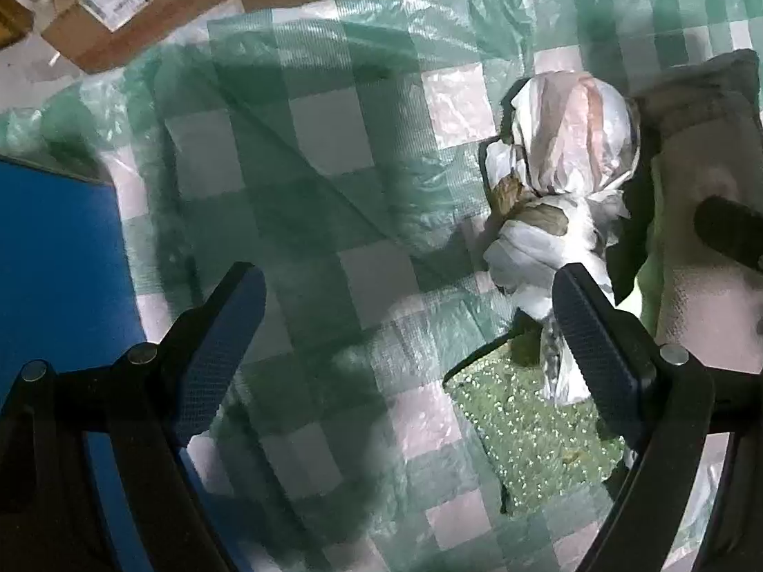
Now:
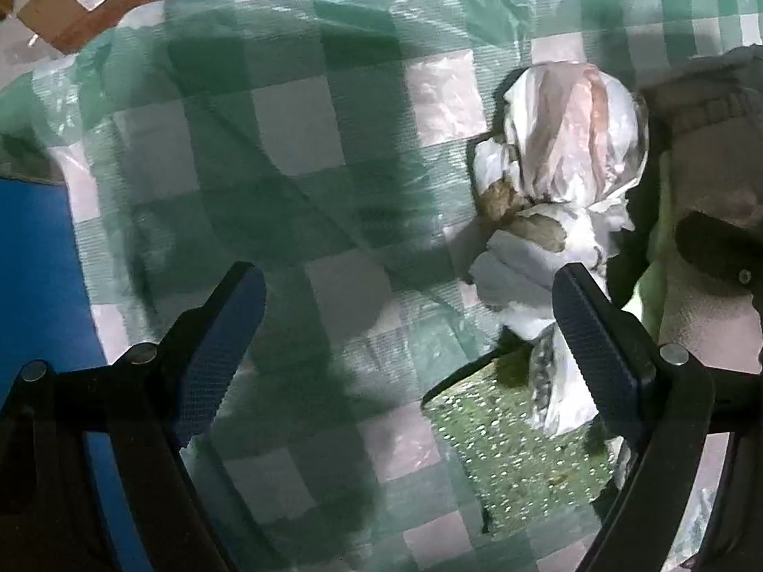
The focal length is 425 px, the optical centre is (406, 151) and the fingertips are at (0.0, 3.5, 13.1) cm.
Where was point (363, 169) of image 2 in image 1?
[389, 170]
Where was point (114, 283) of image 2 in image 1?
[160, 275]
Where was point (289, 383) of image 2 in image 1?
[322, 362]
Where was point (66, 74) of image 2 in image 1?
[115, 86]
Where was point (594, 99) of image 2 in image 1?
[590, 103]
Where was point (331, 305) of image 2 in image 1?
[361, 290]
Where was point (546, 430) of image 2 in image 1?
[557, 400]
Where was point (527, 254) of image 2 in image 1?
[534, 239]
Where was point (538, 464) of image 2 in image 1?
[551, 441]
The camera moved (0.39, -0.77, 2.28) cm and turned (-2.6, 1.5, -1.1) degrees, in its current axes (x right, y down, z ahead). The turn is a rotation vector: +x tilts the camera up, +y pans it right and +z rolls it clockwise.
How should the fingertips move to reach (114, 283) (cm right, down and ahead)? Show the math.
Same point in image 1: (160, 275)
Lens distortion: too large to triangulate
Depth ≈ 13.0 cm
Right of the camera ≈ -11.3 cm
Down from the camera ≈ 5.1 cm
From the fingertips = (right, down, depth) − fingertips = (-11.3, 5.1, 13.0) − (0.0, 3.5, 13.1) = (-11.3, 1.6, -0.1) cm
Between the fingers? no
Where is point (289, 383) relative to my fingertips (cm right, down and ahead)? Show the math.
Same point in image 1: (322, 362)
Lens distortion: too large to triangulate
Depth ≈ 13.9 cm
Right of the camera ≈ -4.4 cm
Down from the camera ≈ 8.8 cm
From the fingertips = (right, down, depth) − fingertips = (-4.4, 8.8, 13.9) − (0.0, 3.5, 13.1) = (-4.4, 5.3, 0.8) cm
Between the fingers? no
